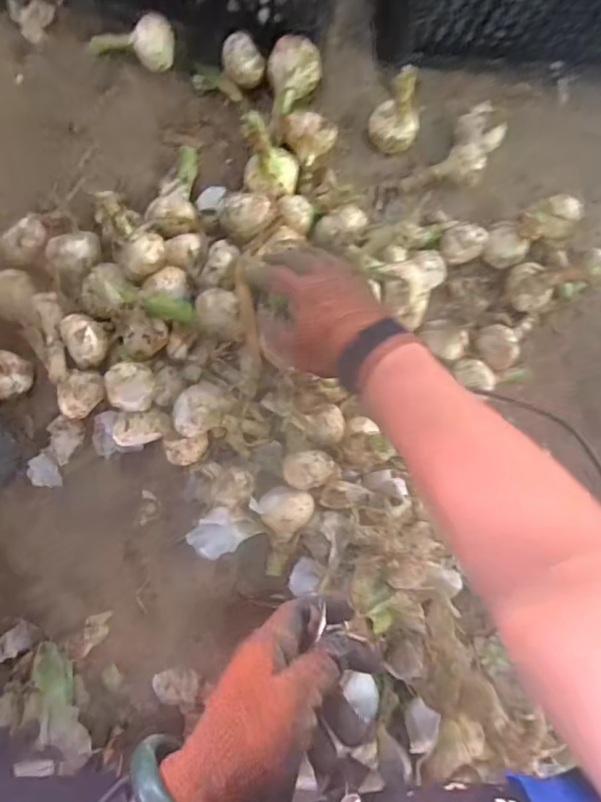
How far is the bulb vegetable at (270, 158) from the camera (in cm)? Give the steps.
Edge pixels: (260, 113), (264, 194)
True size ≈ 8.6 cm
Size in pixels = √((264 - 260)² + (194 - 113)²) = 81 px
Focal length ≈ 490 px
Distance from the camera = focal length × true size / size in pixels = 490 × 8.6 / 81 = 52.0 cm
